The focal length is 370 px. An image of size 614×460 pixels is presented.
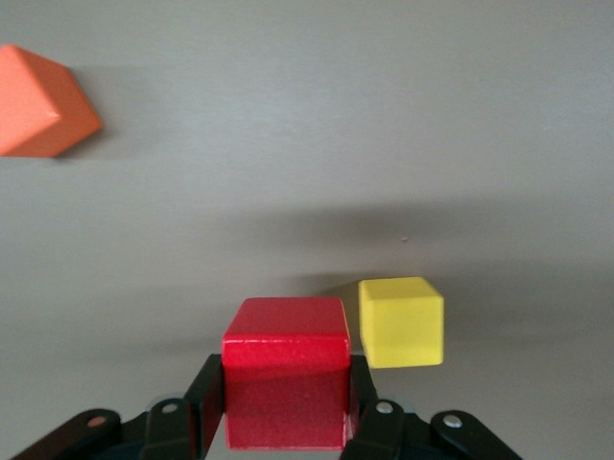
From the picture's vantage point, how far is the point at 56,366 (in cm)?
30.6

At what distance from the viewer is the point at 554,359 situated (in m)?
0.308

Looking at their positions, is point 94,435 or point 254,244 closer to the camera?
point 94,435

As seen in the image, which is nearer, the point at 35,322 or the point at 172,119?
the point at 172,119

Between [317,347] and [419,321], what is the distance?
0.128 metres

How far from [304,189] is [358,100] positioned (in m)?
0.076

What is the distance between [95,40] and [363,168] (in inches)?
8.30

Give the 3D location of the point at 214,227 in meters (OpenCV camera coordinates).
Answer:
(-0.073, -0.005, 0.286)

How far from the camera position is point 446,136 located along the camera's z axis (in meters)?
0.275

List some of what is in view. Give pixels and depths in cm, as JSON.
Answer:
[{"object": "deep red block", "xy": [286, 368], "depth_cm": 14.4}]

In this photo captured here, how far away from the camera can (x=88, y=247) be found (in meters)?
0.288

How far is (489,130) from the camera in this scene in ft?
0.901

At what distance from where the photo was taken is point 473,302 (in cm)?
29.9

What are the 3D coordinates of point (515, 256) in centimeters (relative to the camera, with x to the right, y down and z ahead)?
(16.3, 1.8, 29.2)

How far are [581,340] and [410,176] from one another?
0.660 ft

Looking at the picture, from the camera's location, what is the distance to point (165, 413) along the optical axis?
4.37 inches

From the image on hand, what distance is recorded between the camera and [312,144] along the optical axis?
275 millimetres
